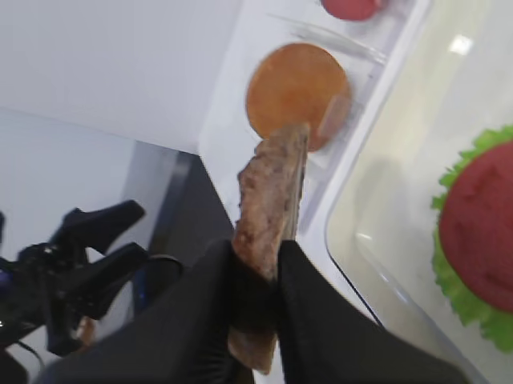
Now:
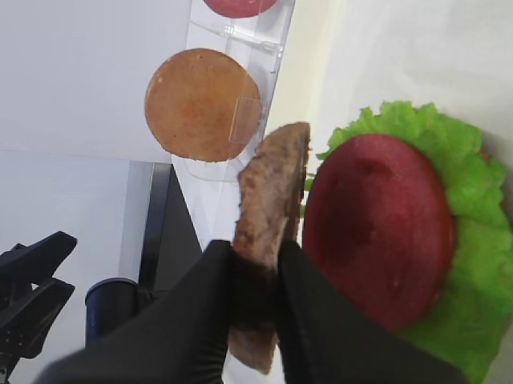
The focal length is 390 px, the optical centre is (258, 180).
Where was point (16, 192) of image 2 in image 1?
[17, 162]
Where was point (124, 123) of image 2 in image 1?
[160, 108]
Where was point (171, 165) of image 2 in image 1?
[196, 156]
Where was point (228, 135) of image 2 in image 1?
[315, 129]
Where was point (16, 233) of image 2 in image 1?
[9, 204]
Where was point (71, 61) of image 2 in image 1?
[121, 39]
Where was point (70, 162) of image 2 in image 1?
[77, 140]
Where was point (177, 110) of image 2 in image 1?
[277, 98]
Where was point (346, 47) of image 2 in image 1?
[478, 61]
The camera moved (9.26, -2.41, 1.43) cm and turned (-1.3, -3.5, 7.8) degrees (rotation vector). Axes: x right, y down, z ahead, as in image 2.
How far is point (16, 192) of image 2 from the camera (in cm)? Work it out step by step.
Same point in image 1: (17, 162)
Lens distortion: small
Corrected for the turn = (17, 162) rotated by (1.3, 3.5, -7.8) degrees = (48, 184)
Parallax in x = 48 - 16 = 32 px
Pixels from centre = 48 - 258 = -210 px
Depth = (focal length * move right - pixels from centre * move ahead) / parallax = (390 * 9.26 - (-210) * 1.43) / 32 = (3611.4 - (-300.3)) / 32 = 3911.7 / 32 = 122.2 cm
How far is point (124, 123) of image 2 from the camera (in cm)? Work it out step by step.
Same point in image 1: (160, 108)
Lens distortion: small
Corrected for the turn = (160, 108) rotated by (1.3, 3.5, -7.8) degrees = (175, 112)
Parallax in x = 175 - 124 = 51 px
Pixels from centre = 175 - 258 = -83 px
Depth = (focal length * move right - pixels from centre * move ahead) / parallax = (390 * 9.26 - (-83) * 1.43) / 51 = (3611.4 - (-118.69)) / 51 = 3730.09 / 51 = 73.1 cm
